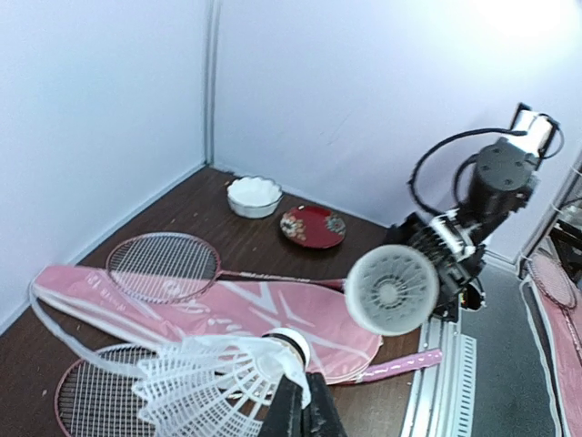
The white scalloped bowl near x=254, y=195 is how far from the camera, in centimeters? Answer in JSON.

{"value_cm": 79.0}

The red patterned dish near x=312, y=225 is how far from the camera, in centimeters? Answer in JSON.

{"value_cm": 74.5}

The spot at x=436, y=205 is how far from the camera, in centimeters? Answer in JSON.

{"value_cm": 76.8}

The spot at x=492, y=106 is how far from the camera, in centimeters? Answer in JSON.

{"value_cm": 57.3}

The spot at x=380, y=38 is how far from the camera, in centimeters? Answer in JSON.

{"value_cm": 59.8}

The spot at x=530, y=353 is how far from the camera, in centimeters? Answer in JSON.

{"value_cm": 50.5}

